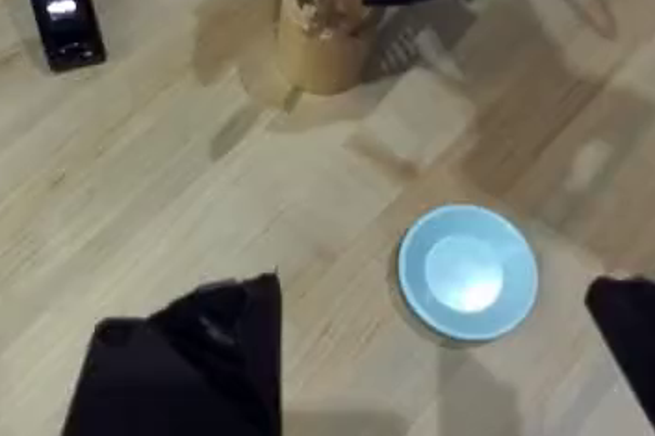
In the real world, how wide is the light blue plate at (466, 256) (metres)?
Around 0.080 m, I'd say.
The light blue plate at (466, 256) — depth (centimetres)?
Around 38.9 cm.
